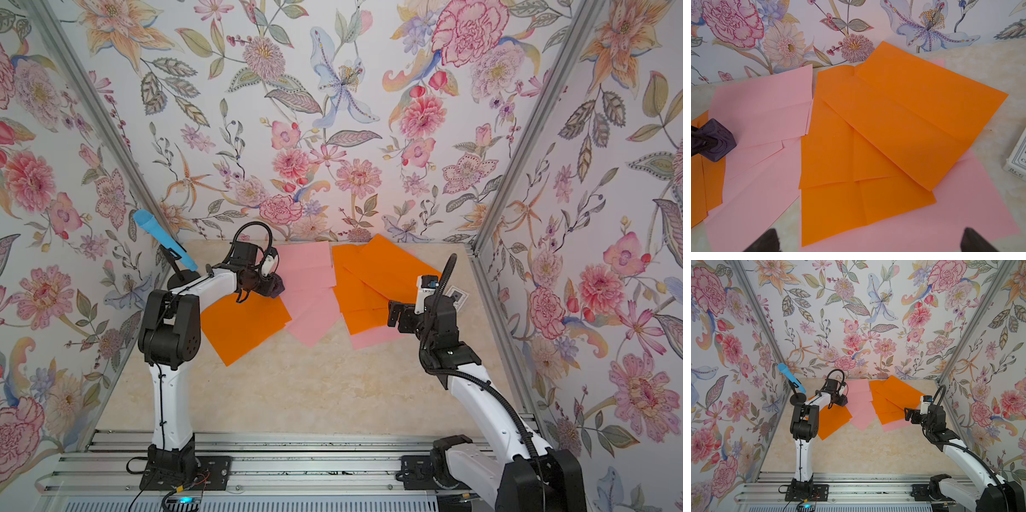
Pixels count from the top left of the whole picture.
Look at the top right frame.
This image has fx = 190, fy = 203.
Operator: how much further does the gripper need to advance to be level with the pink sheet near 897,241
Report lengths in centimeters. Roughly is fine. Number only.
Robot: 11
Operator: gripper has to go right for the pink sheet near 897,241? Return a boolean.
Robot: True
